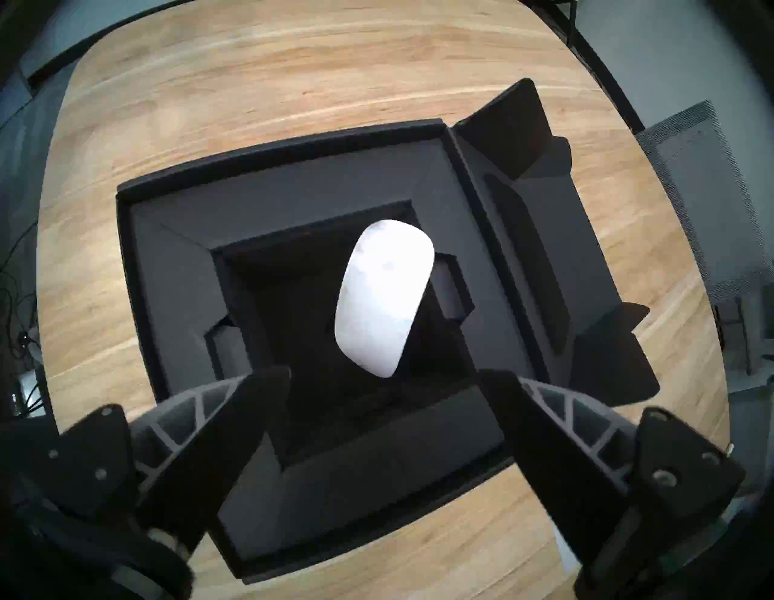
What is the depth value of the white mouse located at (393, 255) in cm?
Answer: 18.2
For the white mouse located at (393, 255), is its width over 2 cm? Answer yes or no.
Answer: Yes
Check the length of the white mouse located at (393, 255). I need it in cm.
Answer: 10.7
